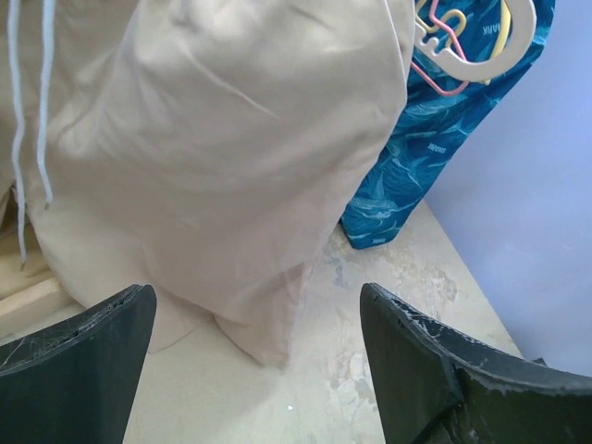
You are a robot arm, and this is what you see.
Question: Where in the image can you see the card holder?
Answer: No card holder in view.

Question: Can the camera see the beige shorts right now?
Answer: Yep.

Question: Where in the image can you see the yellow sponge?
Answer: Not in view.

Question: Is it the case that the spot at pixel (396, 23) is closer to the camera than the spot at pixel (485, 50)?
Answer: Yep.

